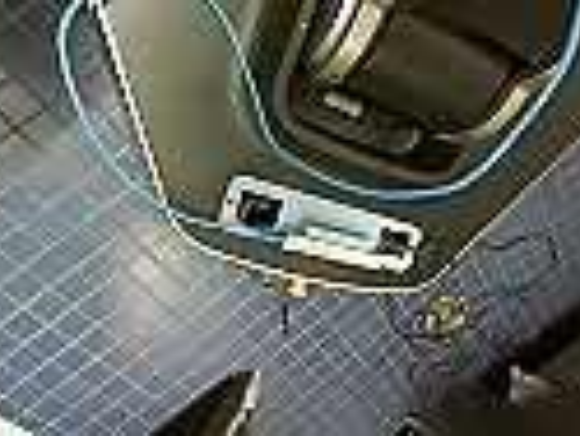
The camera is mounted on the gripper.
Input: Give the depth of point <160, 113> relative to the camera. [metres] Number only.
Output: 0.353
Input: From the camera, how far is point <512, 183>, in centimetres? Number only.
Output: 49.2
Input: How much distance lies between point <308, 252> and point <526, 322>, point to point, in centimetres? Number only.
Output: 101.5
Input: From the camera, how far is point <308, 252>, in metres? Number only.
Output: 0.392
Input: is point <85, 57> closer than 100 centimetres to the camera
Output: Yes
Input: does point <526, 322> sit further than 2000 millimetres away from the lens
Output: No
